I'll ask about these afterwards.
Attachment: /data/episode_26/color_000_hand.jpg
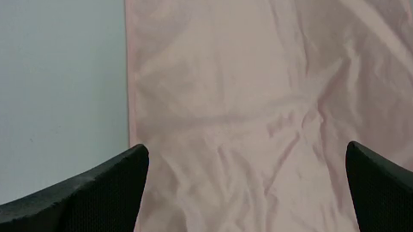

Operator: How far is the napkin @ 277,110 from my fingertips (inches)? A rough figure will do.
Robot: The napkin @ 277,110 is located 11 inches from the end effector's fingertips.
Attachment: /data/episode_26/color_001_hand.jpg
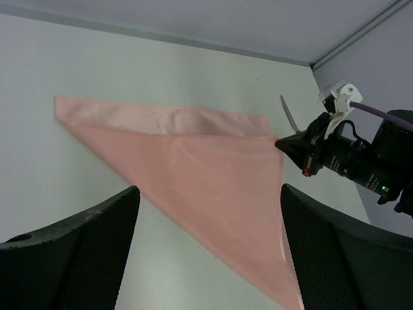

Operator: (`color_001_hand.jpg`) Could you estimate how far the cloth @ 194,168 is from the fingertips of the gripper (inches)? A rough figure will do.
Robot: The Euclidean distance from the gripper fingertips to the cloth @ 194,168 is 15 inches.
